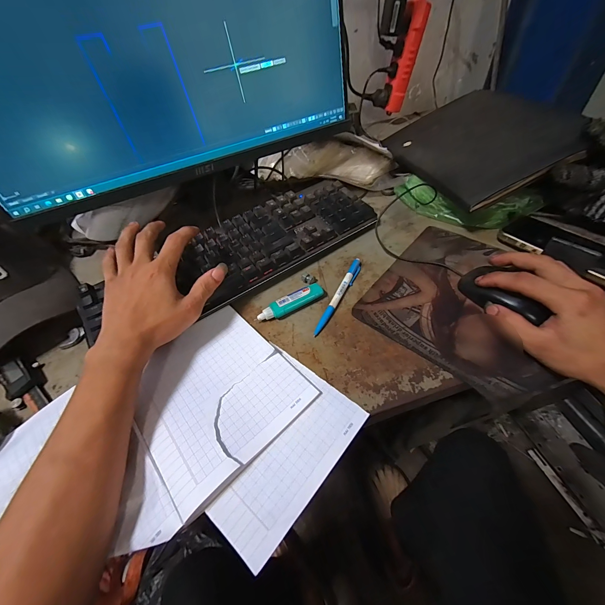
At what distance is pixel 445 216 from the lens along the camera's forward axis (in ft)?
1.441

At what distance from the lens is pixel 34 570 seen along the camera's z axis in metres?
0.183

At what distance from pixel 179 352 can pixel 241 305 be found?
0.097 metres

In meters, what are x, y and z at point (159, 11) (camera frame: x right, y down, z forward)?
(-0.155, -0.315, 0.301)

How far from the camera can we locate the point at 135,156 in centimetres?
36.3

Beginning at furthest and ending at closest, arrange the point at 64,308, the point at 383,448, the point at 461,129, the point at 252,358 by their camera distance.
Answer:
1. the point at 383,448
2. the point at 461,129
3. the point at 64,308
4. the point at 252,358

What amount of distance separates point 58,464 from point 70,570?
71mm

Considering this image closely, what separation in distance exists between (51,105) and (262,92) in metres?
0.246

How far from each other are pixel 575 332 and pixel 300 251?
313mm

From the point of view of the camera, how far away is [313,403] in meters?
0.282

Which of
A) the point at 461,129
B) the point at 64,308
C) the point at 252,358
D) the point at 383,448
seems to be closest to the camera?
the point at 252,358

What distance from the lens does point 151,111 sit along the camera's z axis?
13.65 inches

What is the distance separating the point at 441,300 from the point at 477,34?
84.4 centimetres

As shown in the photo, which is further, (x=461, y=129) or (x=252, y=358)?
(x=461, y=129)

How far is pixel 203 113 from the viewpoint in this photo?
0.366m

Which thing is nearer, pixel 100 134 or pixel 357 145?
pixel 100 134

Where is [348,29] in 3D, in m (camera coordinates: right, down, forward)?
(0.108, -0.637, 0.648)

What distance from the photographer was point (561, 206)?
40.2cm

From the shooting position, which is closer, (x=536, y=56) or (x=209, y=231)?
(x=209, y=231)

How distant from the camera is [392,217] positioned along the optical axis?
469mm

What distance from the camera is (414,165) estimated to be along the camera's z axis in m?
0.485

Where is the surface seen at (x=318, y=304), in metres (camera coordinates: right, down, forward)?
(0.021, 0.003, 0.369)
